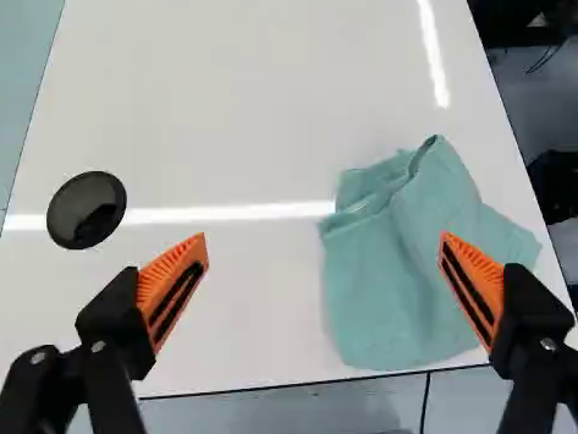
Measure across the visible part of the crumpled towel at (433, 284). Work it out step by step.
Actual size ≈ 18.6 cm
Edge pixels: (382, 160), (461, 352)
Size in pixels = sqrt((461 - 382)^2 + (352 - 160)^2) = 208 px
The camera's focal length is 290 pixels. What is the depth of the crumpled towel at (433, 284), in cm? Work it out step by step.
Distance from the camera = focal length * actual size / size in pixels = 290 * 18.6 / 208 = 25.9 cm
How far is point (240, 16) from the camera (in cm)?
41.7
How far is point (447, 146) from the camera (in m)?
0.272
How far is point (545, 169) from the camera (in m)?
1.007
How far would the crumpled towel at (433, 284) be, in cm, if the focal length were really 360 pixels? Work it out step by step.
Distance from the camera = focal length * actual size / size in pixels = 360 * 18.6 / 208 = 32.2 cm
